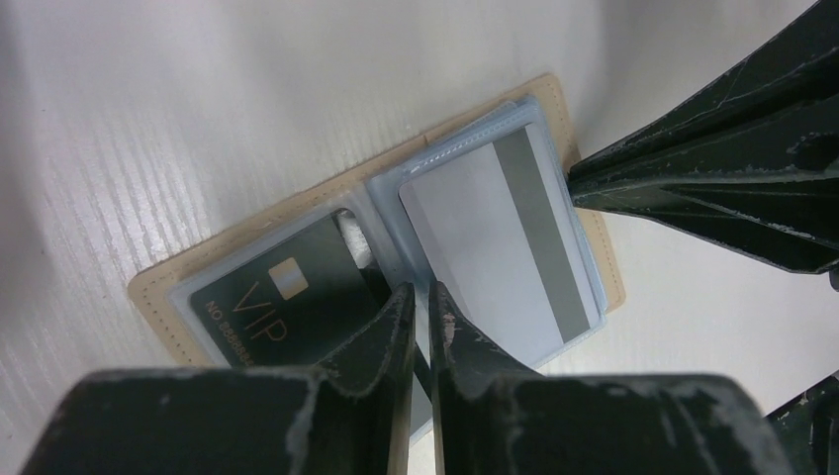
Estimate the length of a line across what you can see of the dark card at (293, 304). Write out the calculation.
Real span ~ 4.8 cm
Edges: (219, 347), (358, 267)
Span in the image = sqrt((358 - 219)**2 + (347 - 267)**2) = 160 px
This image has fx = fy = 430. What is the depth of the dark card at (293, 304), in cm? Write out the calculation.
Depth = focal length * real span / span in the image = 430 * 4.8 / 160 = 12.9 cm
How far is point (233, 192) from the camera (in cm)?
12.9
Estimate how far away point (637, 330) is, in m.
0.204
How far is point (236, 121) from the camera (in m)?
0.126
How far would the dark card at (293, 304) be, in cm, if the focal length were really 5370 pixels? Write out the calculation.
Depth = focal length * real span / span in the image = 5370 * 4.8 / 160 = 161.1 cm
